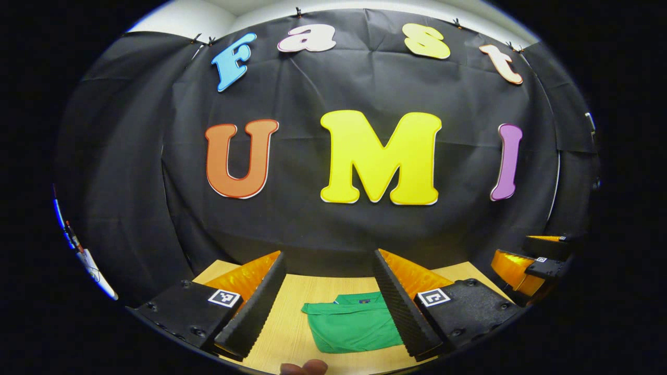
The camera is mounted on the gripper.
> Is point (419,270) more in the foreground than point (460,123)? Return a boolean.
true
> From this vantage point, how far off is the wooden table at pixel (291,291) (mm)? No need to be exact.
I'd estimate 371 millimetres.
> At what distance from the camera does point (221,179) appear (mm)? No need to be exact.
About 411 millimetres.
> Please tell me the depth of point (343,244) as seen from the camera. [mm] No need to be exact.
Roughly 414 millimetres.
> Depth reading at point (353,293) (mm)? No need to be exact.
About 367 millimetres from the camera.
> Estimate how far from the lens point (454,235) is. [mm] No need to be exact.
The depth is 371 millimetres.
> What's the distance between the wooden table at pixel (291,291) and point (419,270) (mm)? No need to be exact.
Around 416 millimetres.
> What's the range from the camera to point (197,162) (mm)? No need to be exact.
Estimated at 410 millimetres.
